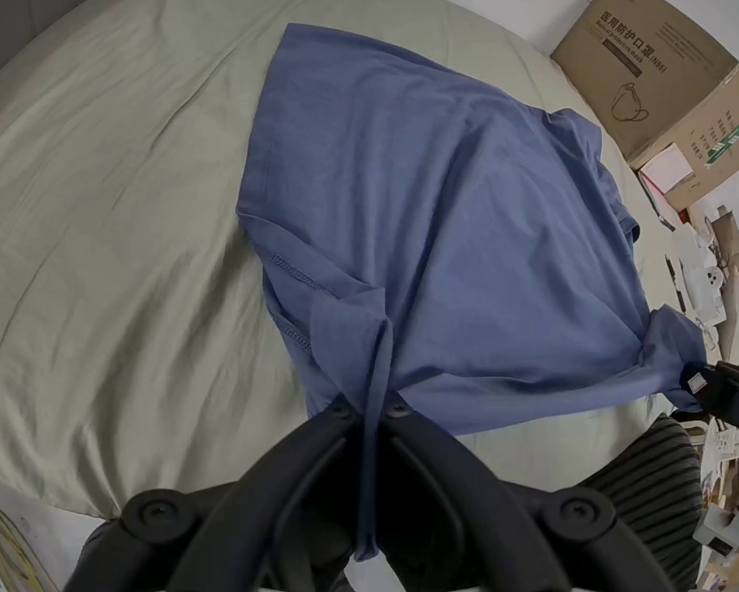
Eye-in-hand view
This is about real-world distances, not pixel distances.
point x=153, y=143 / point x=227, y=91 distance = 9.1 cm
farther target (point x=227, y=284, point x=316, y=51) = point x=316, y=51
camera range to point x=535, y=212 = 27.1 cm
